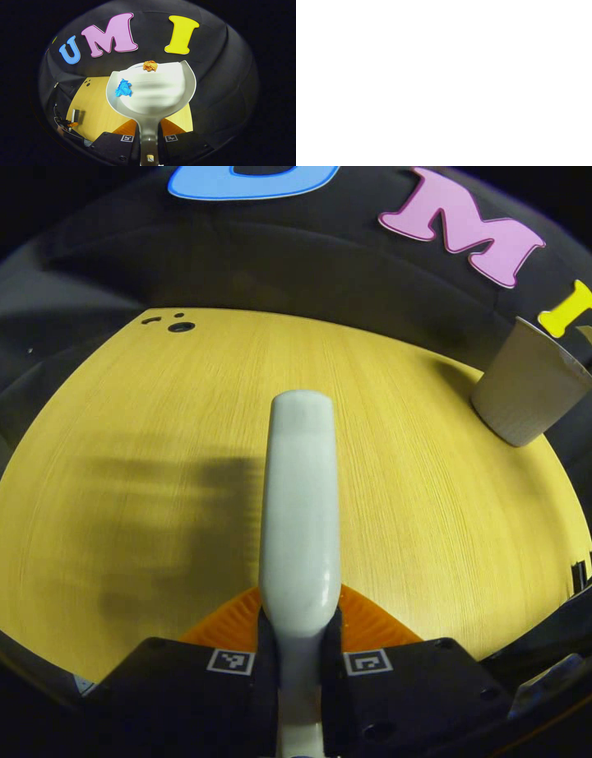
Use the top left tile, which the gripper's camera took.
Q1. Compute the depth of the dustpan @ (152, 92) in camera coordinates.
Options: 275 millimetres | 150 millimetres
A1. 150 millimetres

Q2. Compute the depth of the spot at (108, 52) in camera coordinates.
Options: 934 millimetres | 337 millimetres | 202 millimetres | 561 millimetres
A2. 337 millimetres

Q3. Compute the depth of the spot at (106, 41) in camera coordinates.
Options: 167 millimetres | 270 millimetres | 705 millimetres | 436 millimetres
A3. 270 millimetres

